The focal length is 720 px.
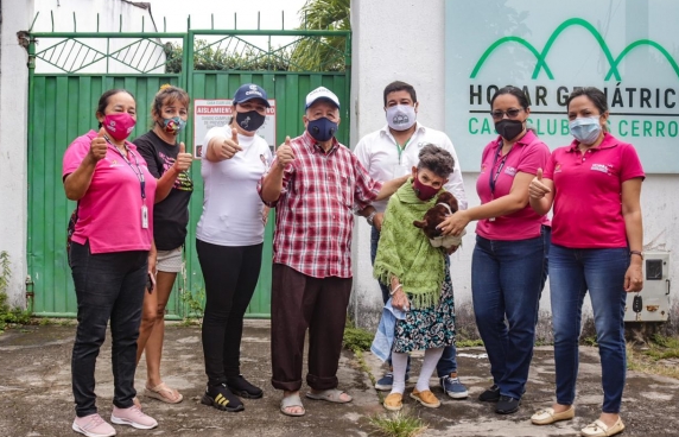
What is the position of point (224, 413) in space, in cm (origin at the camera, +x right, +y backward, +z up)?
(-64, -404, -109)

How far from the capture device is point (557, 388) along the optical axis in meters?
3.97

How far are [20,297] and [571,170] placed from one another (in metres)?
4.95

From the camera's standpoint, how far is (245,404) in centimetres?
421

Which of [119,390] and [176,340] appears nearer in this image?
[119,390]

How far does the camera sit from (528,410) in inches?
165

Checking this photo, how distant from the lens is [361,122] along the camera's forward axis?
596 cm

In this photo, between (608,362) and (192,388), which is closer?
(608,362)

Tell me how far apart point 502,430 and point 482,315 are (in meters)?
0.70

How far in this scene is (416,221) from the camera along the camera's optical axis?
4122mm

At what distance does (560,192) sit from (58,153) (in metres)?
4.59

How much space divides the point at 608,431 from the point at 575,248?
3.13 ft

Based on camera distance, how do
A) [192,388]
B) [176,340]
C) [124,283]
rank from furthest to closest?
[176,340], [192,388], [124,283]

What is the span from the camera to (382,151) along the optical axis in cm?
452

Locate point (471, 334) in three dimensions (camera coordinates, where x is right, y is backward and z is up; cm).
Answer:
(112, -613, -98)

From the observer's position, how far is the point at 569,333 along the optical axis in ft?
12.7

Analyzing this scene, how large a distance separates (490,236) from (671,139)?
2819mm

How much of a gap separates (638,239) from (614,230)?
0.12 meters

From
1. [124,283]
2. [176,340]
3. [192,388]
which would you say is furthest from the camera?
[176,340]

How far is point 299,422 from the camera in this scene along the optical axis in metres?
3.93

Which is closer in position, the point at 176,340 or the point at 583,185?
the point at 583,185

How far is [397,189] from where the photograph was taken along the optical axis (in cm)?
431

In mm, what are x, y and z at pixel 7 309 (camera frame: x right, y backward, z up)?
(-2934, -6422, -803)
